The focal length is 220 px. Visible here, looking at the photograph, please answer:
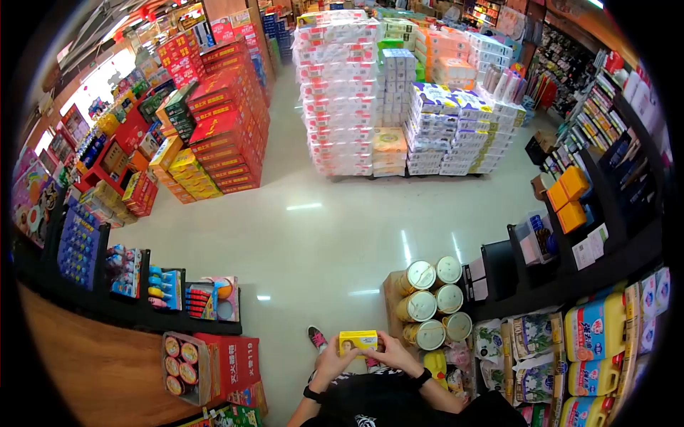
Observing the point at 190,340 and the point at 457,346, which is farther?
the point at 457,346

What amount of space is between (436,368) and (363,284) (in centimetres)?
111.4

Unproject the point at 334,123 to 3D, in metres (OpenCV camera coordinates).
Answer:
(-0.063, -0.579, 1.266)

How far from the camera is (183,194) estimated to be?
1706 mm

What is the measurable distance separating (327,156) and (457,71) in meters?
1.148

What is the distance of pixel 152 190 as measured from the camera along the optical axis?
70.34 inches

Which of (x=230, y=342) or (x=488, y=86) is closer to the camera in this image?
(x=230, y=342)

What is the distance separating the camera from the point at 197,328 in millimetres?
962

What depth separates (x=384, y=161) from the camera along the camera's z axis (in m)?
1.735

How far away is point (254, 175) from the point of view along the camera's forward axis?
5.933ft

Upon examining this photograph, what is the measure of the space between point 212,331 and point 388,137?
6.178 ft

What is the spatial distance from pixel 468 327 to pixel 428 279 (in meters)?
0.324

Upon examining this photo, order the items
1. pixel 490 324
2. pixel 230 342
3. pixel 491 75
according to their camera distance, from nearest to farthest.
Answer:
pixel 490 324
pixel 230 342
pixel 491 75

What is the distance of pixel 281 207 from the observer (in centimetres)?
191.7

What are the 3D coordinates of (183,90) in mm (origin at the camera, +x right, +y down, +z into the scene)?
(-1388, -1096, 1253)

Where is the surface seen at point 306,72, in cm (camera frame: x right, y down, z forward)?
(-21.0, -78.4, 97.9)

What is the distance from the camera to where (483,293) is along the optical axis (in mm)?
816

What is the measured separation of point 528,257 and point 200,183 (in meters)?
2.194

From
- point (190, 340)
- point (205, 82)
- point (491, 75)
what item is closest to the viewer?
point (190, 340)

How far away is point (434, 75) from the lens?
1299mm

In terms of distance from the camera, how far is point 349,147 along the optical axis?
4.697 feet

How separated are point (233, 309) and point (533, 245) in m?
1.584

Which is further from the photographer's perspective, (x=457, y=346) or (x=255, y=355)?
(x=255, y=355)
